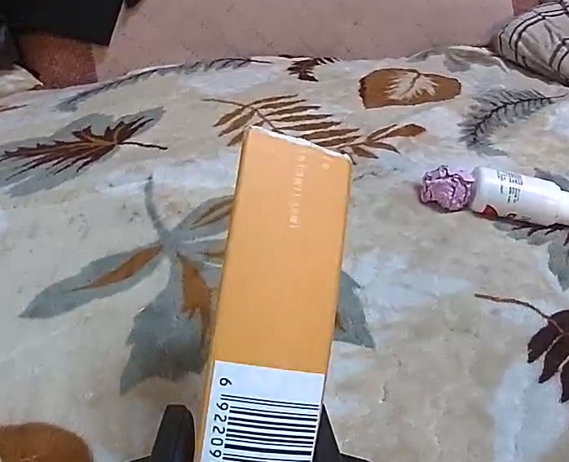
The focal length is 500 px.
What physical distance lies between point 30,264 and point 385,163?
0.24 metres

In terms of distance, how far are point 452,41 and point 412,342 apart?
60.8 centimetres

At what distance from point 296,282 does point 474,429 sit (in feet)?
0.38

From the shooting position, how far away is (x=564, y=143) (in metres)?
0.41

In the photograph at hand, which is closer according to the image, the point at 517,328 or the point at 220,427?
the point at 220,427

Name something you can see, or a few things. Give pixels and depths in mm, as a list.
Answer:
- orange carton [274, 367]: 93 mm

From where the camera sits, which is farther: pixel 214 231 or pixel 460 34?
pixel 460 34

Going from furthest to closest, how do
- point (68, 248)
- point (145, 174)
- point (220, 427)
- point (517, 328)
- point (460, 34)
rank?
point (460, 34)
point (145, 174)
point (68, 248)
point (517, 328)
point (220, 427)

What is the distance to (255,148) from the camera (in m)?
0.10

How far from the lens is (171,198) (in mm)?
287

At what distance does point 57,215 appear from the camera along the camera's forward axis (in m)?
0.27

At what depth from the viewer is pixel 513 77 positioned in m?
0.59

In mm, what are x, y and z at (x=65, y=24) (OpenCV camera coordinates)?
(-252, -253, 520)

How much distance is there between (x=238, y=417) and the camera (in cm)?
9.0

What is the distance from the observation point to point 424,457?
0.16m

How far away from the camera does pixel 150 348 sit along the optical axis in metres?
0.19

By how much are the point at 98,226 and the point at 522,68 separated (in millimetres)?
632

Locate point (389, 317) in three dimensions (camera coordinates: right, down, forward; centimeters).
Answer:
(4.7, 3.8, 22.0)
